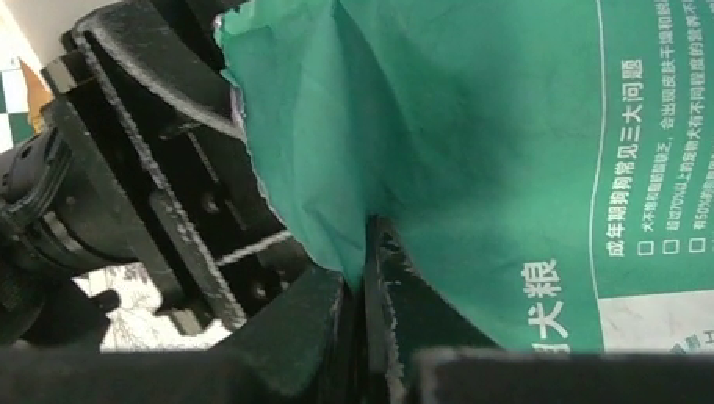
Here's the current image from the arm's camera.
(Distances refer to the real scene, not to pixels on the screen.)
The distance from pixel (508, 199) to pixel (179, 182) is 90 mm.
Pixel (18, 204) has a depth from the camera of 228 mm.
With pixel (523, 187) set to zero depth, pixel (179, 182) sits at 29 mm.
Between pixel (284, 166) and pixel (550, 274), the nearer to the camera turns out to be pixel (284, 166).
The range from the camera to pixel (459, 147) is 159 mm.
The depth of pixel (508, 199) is 161 mm.
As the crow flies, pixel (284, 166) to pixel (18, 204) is 140 mm.
